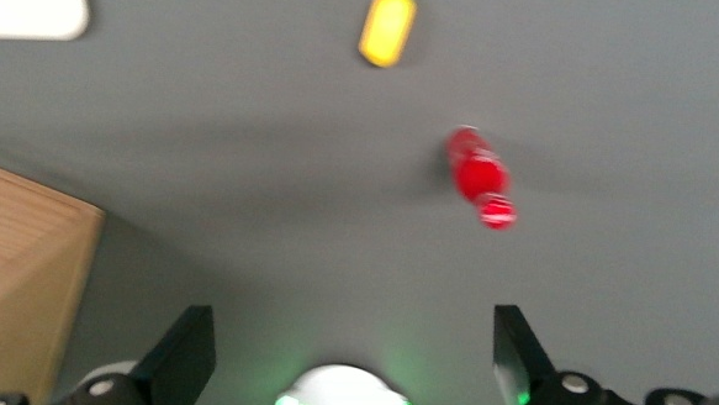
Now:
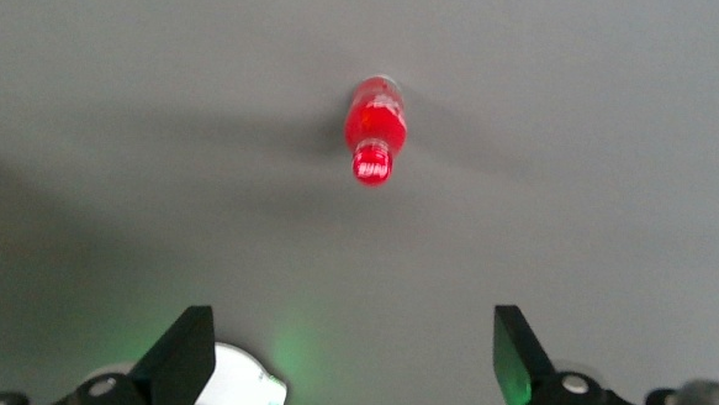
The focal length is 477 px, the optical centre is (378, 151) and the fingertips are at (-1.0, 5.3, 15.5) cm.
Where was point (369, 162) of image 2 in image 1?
[496, 212]
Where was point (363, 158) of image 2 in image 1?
[488, 209]
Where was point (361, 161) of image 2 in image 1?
[487, 211]
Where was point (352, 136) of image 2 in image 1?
[467, 187]
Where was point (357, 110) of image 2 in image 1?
[462, 163]
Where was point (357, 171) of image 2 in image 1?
[481, 217]
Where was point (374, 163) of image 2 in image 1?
[501, 213]
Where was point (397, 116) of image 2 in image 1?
[498, 165]
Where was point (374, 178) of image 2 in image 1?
[503, 224]
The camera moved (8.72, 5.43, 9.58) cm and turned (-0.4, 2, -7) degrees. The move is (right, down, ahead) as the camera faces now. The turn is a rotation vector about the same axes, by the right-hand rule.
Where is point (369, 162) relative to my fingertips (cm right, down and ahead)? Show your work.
In image 1: (496, 212)
Lens distortion: small
With the camera's turn undone = (496, 212) rotated by (0.4, -2, 7) degrees = (470, 221)
Shift in x = 470 − 369 = 101 px
Pixels from centre = 470 − 378 = 92 px
Depth = (focal length × move right − pixels from centre × move ahead) / shift = (477 × 8.72 − 92 × 9.58) / 101 = (4159.44 − 881.36) / 101 = 3278.08 / 101 = 32.5 cm
Right of the camera = (x − centre x) × depth / focal length = (369 − 378) × 32.5 / 477 = -0.6 cm
Down from the camera = (y − centre y) × depth / focal length = (162 − 151) × 32.5 / 477 = 0.7 cm
From the fingertips = (right, down, depth) − fingertips = (-0.6, 0.7, 32.5) − (-1.0, 5.3, 15.5) = (0.4, -4.6, 17.0) cm
Is that point where the fingertips would close? no
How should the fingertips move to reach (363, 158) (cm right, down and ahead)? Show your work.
In image 1: (488, 209)
Lens distortion: small
With the camera's turn undone = (488, 209) rotated by (0.4, -2, 7) degrees = (463, 217)
Shift in x = 463 − 363 = 100 px
Pixels from centre = 463 − 378 = 85 px
Depth = (focal length × move right − pixels from centre × move ahead) / shift = (477 × 8.72 − 85 × 9.58) / 100 = (4159.44 − 814.3) / 100 = 3345.14 / 100 = 33.5 cm
Right of the camera = (x − centre x) × depth / focal length = (363 − 378) × 33.5 / 477 = -1.1 cm
Down from the camera = (y − centre y) × depth / focal length = (158 − 151) × 33.5 / 477 = 0.5 cm
From the fingertips = (right, down, depth) − fingertips = (-1.1, 0.5, 33.5) − (-1.0, 5.3, 15.5) = (-0.1, -4.8, 18.0) cm
Is that point where the fingertips would close? no
